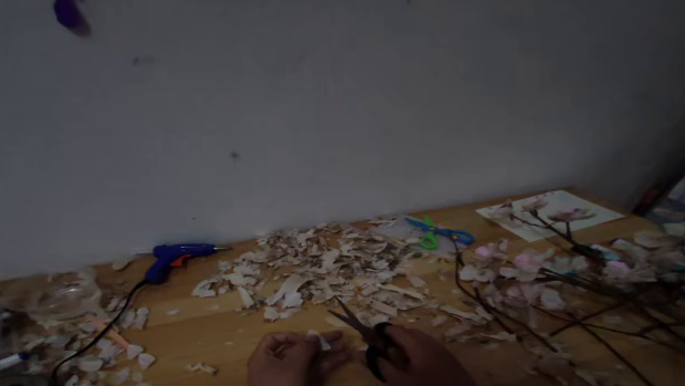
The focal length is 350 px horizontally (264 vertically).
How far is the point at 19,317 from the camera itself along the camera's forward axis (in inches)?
16.89

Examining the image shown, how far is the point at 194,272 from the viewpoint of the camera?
52.6 centimetres

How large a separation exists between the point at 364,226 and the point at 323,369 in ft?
1.219

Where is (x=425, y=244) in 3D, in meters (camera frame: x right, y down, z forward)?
(0.135, 0.111, 0.571)

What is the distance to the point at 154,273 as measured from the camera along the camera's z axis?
507 mm

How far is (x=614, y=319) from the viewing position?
0.411 metres

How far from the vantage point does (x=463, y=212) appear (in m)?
0.685

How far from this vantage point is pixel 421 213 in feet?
2.272

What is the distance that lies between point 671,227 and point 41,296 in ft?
2.819

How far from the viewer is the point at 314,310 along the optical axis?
1.434 ft

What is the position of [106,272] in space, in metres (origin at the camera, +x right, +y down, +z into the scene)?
(-0.386, 0.166, 0.528)

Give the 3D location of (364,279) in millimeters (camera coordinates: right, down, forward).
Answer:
(33, 164, 491)

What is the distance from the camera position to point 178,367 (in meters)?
0.346

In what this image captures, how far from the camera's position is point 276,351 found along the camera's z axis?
313 millimetres

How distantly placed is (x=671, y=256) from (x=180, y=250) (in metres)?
0.678
